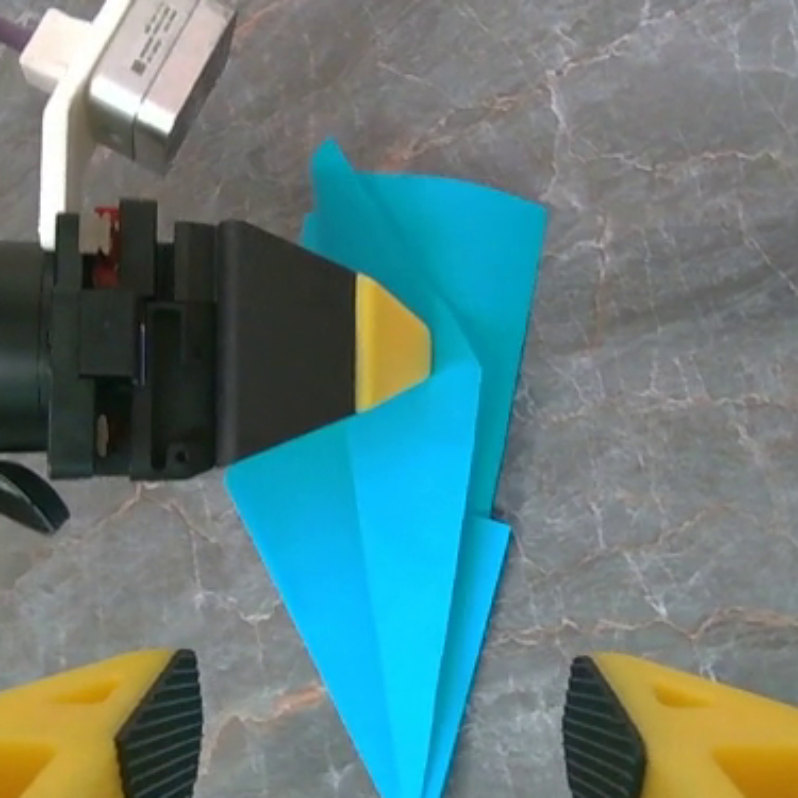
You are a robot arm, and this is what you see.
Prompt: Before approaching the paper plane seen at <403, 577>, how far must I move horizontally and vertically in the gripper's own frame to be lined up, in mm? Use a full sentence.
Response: Aligning the claw with the paper plane seen at <403, 577> in the tool frame takes 6 millimeters right and 81 millimeters down.

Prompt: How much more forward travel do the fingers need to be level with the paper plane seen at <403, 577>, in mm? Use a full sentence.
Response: The gripper's remaining advance to be level with the paper plane seen at <403, 577> is 117 millimeters.

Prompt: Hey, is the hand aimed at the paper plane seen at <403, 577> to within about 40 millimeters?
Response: nope

